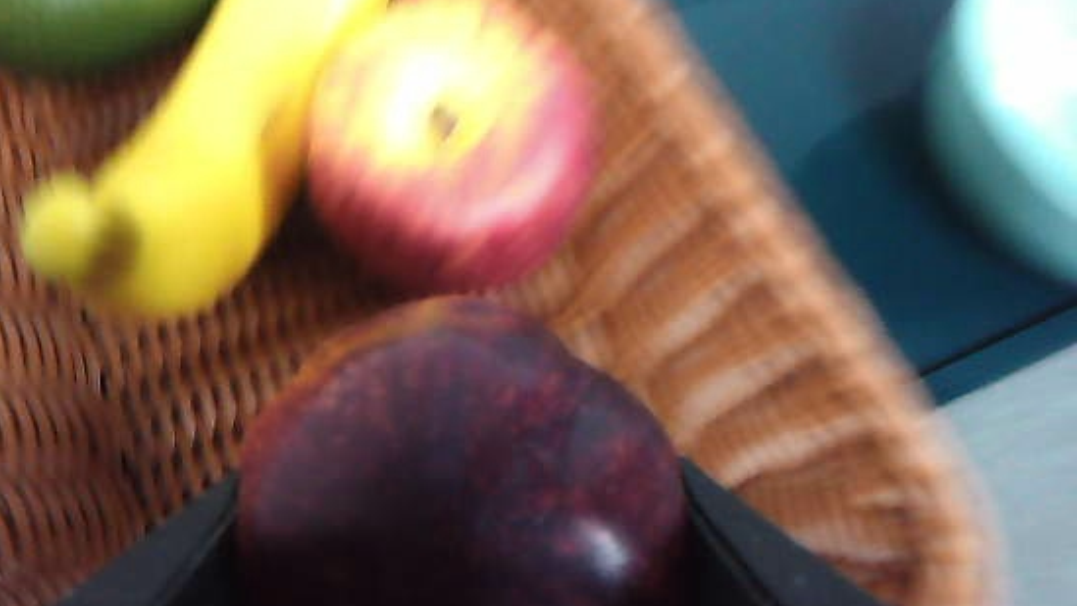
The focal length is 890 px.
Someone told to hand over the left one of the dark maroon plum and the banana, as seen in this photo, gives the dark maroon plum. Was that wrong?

Yes.

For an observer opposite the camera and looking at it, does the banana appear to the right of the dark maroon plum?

Yes.

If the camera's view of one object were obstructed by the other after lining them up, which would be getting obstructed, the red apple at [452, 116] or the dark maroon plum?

The red apple.

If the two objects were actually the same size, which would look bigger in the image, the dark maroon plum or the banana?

The dark maroon plum.

